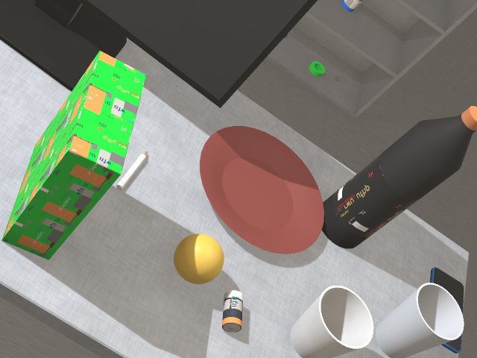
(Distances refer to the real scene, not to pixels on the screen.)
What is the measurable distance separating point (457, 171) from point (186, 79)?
2.14 meters

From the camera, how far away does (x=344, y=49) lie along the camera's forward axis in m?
3.14

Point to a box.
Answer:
[76,156]

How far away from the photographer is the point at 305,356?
120.9cm

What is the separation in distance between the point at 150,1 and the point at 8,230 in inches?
14.72

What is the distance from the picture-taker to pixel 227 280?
1215 millimetres

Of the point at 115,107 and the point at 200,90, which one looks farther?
the point at 200,90

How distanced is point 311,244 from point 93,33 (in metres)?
0.45

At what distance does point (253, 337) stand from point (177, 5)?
0.46m

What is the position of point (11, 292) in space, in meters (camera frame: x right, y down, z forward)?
(-0.267, 0.134, 1.034)

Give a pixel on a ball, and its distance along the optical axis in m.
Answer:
(198, 259), 1.130 m

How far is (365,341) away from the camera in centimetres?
117.9

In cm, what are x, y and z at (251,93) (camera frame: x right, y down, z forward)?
(4.2, -27.3, 280.8)

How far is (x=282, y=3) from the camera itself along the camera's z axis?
3.727ft

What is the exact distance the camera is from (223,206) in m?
1.27

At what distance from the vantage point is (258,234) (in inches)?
50.43

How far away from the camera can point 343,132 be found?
296.5cm

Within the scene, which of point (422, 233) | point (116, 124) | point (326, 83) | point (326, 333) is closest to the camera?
point (116, 124)

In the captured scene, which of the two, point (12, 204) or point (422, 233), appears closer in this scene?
point (12, 204)
